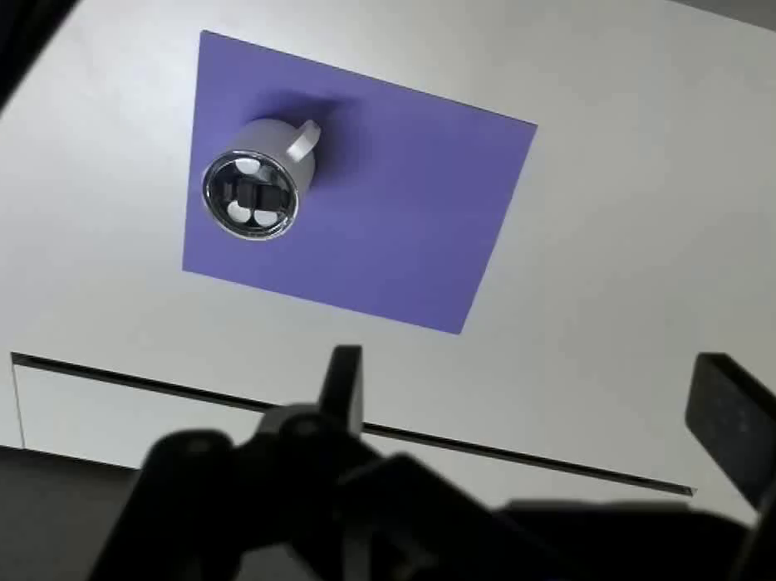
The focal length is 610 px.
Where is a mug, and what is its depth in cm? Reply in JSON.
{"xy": [258, 175], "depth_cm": 53.5}
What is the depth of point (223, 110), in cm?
59.2
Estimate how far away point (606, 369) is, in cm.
76.6
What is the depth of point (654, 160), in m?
0.617
